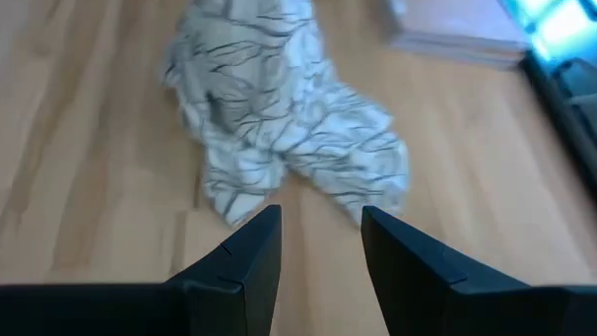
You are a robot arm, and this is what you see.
Give the depth of the point at (33, 109) relative to the camera. -> Approx. 11.9 inches.
Estimate the camera's range to the point at (120, 57). -> Approx. 13.8 inches.
Find the depth of the point at (338, 314). -> Approx. 10.9 inches.
How far from the camera would you say the point at (298, 195) is? -> Approx. 12.5 inches.
how about the point at (482, 144), is it farther than 7 inches from the camera
Write 1 for yes and 0 for no. -> 1
From the point at (85, 126), how far is the point at (482, 144)? -> Approx. 17.8 inches.
Please tell me whether the point at (85, 126) or the point at (134, 317) is farther from the camera. -> The point at (85, 126).
